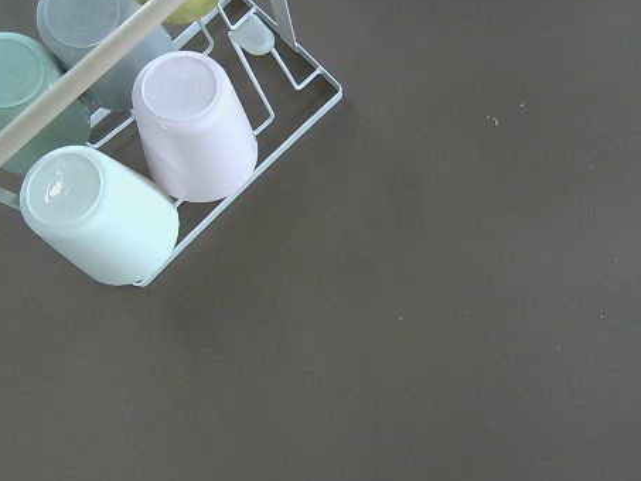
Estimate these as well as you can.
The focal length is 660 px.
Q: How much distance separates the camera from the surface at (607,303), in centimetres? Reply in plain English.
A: The camera is separated from the surface at (607,303) by 50.6 centimeters.
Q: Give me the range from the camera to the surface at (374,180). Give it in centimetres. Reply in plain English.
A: The depth at the surface at (374,180) is 52.8 centimeters.
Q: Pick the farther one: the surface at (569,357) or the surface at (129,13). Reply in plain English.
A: Between the surface at (129,13) and the surface at (569,357), the one that lies farther from the camera is the surface at (569,357).
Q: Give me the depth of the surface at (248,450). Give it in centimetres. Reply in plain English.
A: The surface at (248,450) appears at a camera distance of 50.4 centimeters.
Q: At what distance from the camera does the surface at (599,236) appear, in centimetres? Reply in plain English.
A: In camera coordinates, the surface at (599,236) has a depth of 51.3 centimeters.
